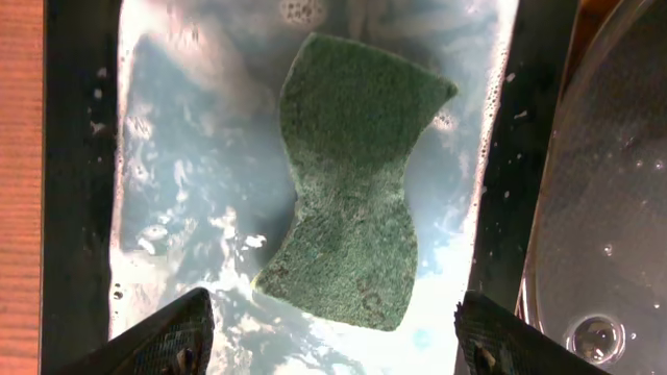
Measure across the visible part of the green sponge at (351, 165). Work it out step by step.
Physical size ~ 10.9 cm
Opposite edges: (319, 316), (377, 50)
Size in the image = sqrt((377 - 319)**2 + (316 - 50)**2) = 272 px
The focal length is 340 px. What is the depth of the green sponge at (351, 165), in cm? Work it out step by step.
Depth = focal length * physical size / size in the image = 340 * 10.9 / 272 = 13.6 cm
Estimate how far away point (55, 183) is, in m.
0.121
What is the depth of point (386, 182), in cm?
14.0
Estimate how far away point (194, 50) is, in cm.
14.9
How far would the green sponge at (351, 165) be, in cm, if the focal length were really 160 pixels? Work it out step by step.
Depth = focal length * physical size / size in the image = 160 * 10.9 / 272 = 6.4 cm
